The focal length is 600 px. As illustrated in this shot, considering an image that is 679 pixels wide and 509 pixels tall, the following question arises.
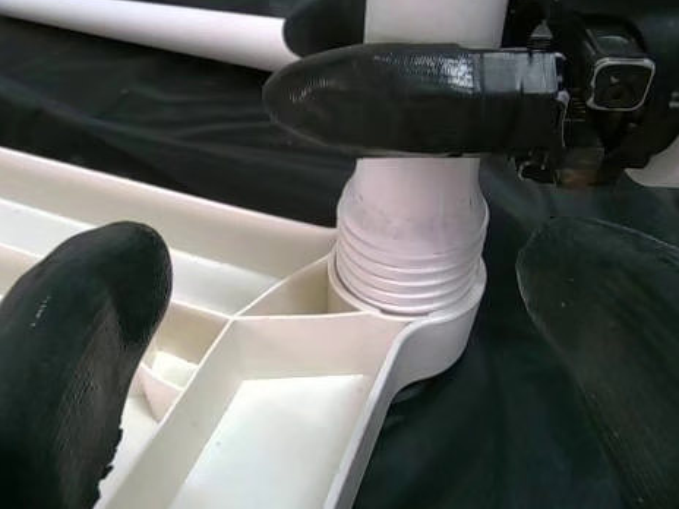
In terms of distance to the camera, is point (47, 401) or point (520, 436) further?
point (520, 436)

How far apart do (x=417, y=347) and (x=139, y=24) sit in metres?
0.32

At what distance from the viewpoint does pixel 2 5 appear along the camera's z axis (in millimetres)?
426

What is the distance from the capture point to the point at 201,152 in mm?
320

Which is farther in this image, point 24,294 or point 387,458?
point 387,458

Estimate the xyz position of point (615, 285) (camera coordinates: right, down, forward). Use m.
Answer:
(0.036, 0.004, 0.081)

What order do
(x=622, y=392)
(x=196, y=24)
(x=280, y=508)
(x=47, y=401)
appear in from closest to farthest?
1. (x=47, y=401)
2. (x=622, y=392)
3. (x=280, y=508)
4. (x=196, y=24)

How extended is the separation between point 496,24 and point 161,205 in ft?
0.51

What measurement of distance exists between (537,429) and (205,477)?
0.11 m

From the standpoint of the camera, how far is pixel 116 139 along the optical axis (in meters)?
0.33

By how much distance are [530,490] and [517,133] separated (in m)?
0.11

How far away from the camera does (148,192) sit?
0.25 meters

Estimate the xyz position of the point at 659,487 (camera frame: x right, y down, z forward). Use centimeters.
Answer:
(3.7, 2.7, 7.4)

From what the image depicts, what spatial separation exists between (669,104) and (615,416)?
0.320ft

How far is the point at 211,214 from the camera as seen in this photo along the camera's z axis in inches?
9.50

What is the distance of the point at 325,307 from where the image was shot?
0.713ft

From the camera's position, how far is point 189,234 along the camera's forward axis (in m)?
0.25

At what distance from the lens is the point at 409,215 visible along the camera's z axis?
0.626ft

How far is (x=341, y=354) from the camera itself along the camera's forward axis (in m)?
0.20

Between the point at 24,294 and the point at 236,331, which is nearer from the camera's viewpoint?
the point at 24,294

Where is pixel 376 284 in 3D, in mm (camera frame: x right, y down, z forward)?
(12, 10, 203)

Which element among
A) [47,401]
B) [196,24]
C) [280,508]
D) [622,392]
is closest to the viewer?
[47,401]

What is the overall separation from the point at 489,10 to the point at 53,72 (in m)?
0.34
